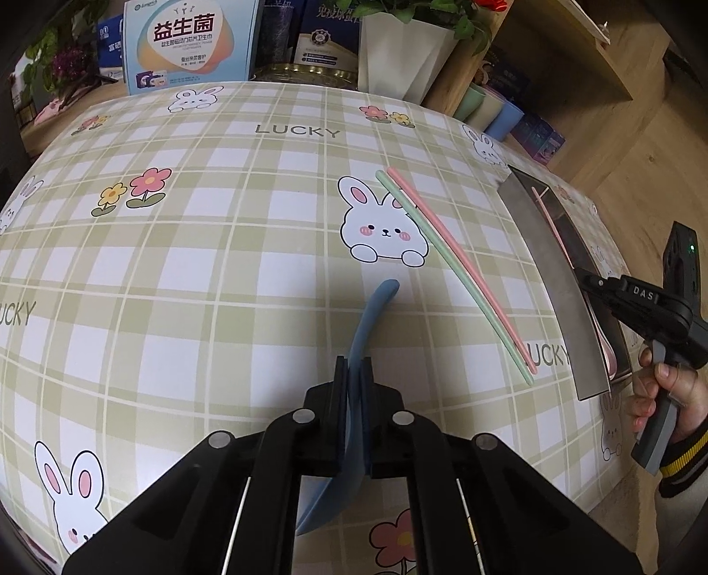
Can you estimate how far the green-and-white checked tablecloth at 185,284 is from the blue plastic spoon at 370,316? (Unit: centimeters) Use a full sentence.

The segment joining the blue plastic spoon at 370,316 and the green-and-white checked tablecloth at 185,284 has a length of 11.2 centimetres.

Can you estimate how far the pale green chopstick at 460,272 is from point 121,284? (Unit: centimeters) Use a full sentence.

The segment joining point 121,284 and the pale green chopstick at 460,272 has a length of 24.6 centimetres.

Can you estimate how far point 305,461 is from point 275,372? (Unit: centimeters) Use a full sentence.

The segment joining point 275,372 and point 305,461 has a length of 7.5 centimetres.

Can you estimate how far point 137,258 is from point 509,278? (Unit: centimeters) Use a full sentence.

The segment joining point 509,278 and point 137,258 has a length of 29.9 centimetres.

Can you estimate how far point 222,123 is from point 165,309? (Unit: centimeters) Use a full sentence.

The segment joining point 165,309 and point 222,123 has a length of 22.5 centimetres.

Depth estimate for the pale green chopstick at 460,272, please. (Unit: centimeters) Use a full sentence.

The pale green chopstick at 460,272 lies at roughly 20.4 centimetres from the camera.

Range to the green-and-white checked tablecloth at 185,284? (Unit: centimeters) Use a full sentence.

The image puts the green-and-white checked tablecloth at 185,284 at a depth of 14.3 centimetres.

